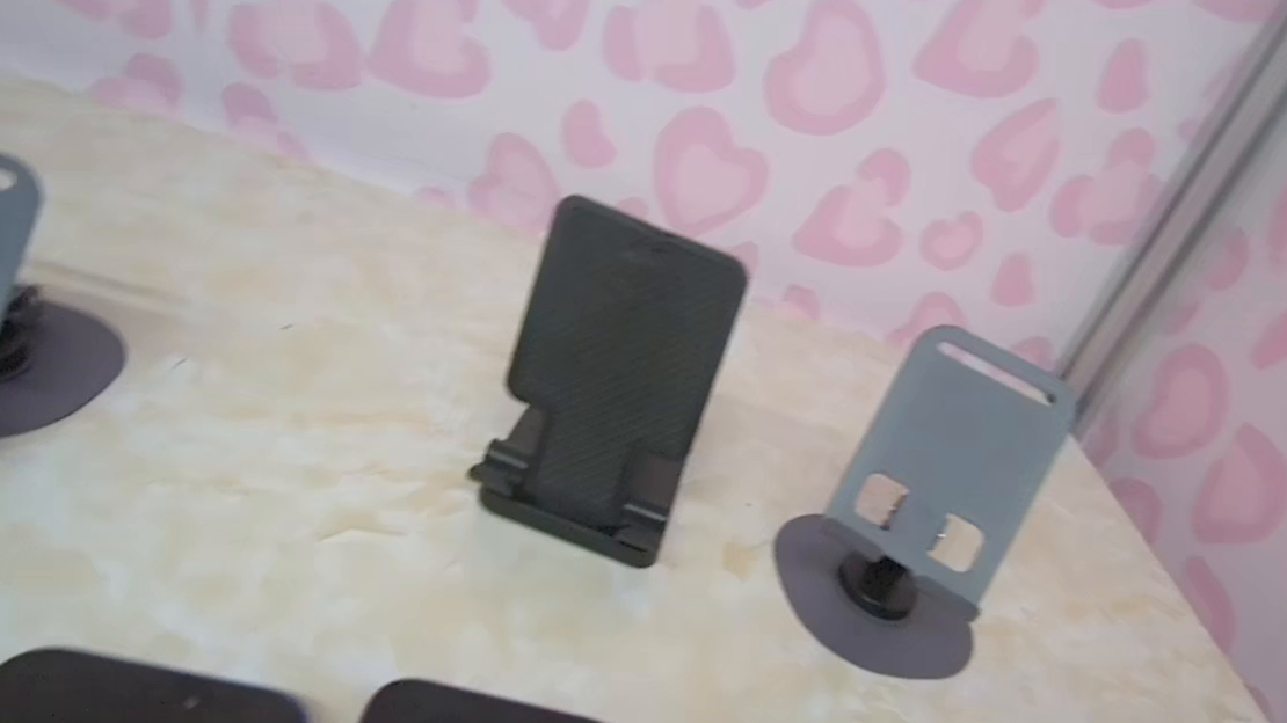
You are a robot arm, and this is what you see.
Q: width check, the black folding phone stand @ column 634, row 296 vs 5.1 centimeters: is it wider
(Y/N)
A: Y
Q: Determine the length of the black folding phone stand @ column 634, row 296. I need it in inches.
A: 4.2 inches end to end.
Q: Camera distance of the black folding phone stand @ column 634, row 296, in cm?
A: Roughly 26.3 centimeters from the viewpoint.
